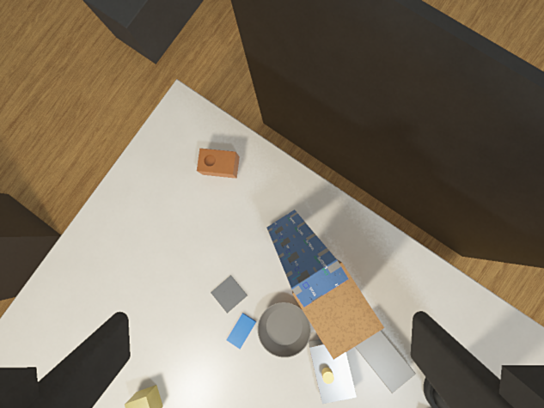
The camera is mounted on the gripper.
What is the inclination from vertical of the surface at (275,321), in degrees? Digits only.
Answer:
90
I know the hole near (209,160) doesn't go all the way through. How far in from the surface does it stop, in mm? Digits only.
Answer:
7
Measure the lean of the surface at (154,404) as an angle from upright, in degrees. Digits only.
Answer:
0
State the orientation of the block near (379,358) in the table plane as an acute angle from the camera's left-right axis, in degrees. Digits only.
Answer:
51
